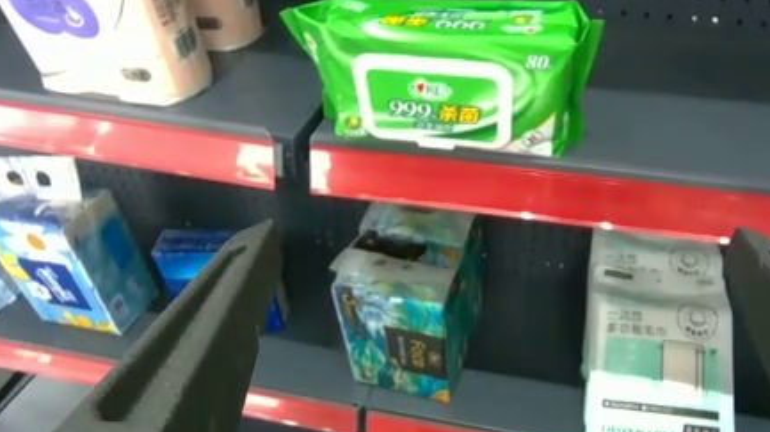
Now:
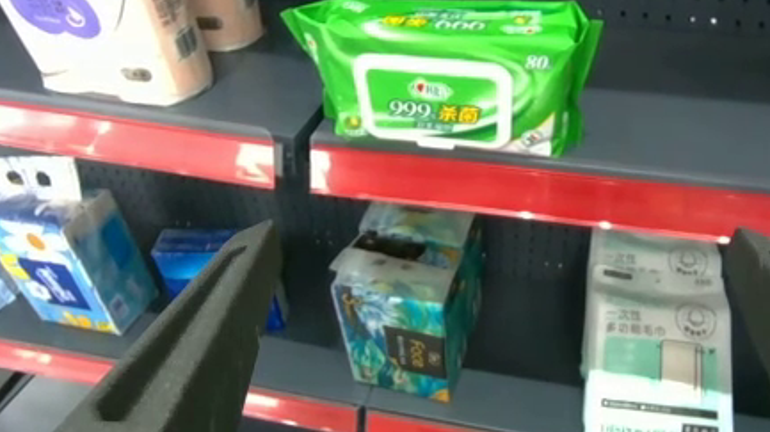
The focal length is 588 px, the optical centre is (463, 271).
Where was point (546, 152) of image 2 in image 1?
[547, 152]
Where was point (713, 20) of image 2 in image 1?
[715, 19]
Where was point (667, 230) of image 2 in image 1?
[668, 230]
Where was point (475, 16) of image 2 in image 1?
[476, 16]
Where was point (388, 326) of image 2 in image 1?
[388, 326]
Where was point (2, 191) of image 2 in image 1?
[2, 191]
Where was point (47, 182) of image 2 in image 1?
[47, 182]
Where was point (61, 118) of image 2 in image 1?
[61, 118]
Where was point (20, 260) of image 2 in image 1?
[20, 260]
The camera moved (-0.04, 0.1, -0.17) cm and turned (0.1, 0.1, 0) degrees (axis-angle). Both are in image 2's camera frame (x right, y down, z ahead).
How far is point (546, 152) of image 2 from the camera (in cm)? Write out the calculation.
In image 1: (547, 152)
Lens distortion: small
Without the rotation = (547, 152) rotated by (-0.1, -0.1, 0) degrees = (546, 153)
Parallax in y = 153 − 152 = 1 px, too small to triangulate
Depth by eye ≈ 44.8 cm
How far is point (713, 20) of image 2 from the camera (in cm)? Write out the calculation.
In image 1: (715, 19)
Lens distortion: small
Without the rotation = (715, 19) rotated by (-0.1, -0.1, 0) degrees = (714, 20)
Parallax in x = 714 − 713 = 1 px, too small to triangulate
Depth by eye ≈ 61.3 cm
